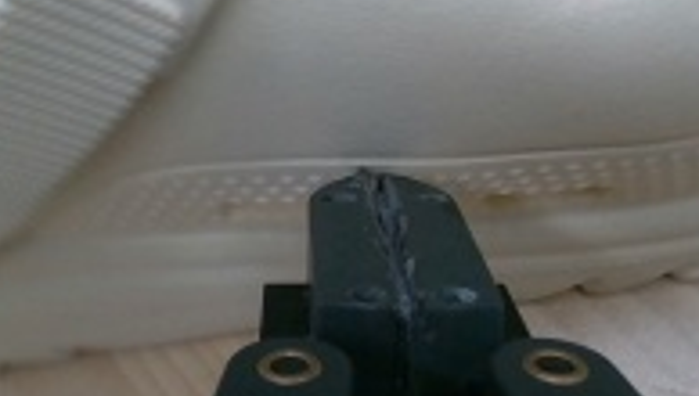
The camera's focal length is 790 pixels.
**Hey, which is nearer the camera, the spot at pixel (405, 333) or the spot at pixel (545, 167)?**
The spot at pixel (405, 333) is closer.

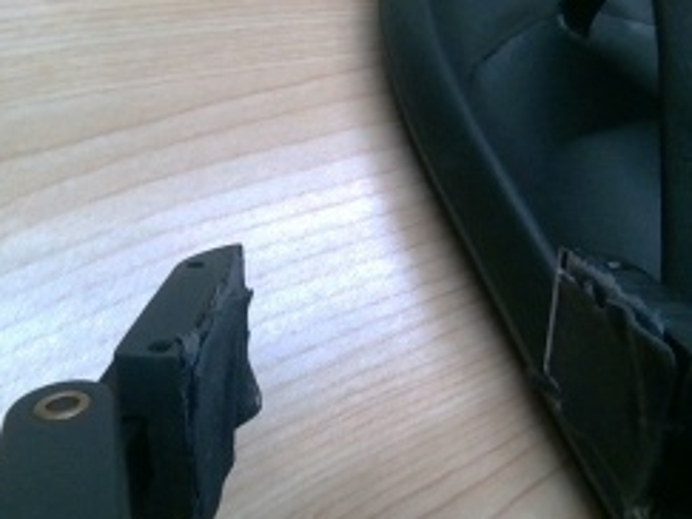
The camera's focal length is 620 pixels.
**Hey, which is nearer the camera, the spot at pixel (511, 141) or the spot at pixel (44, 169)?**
The spot at pixel (44, 169) is closer.

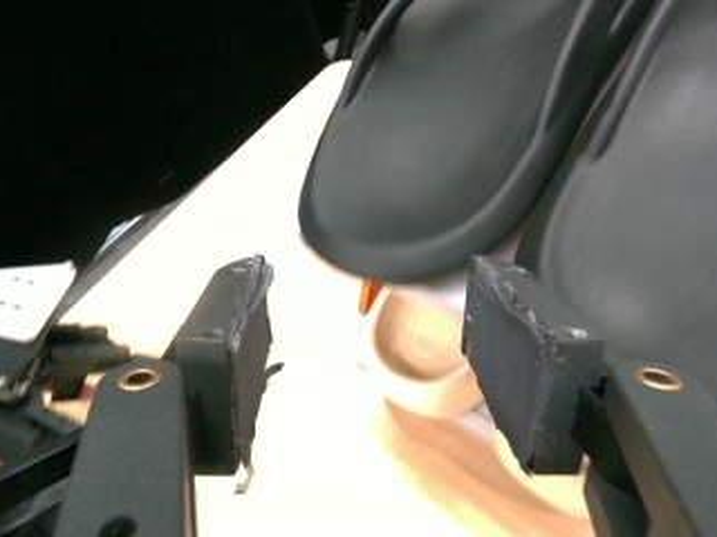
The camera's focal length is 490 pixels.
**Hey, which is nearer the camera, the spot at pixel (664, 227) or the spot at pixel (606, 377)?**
The spot at pixel (606, 377) is closer.

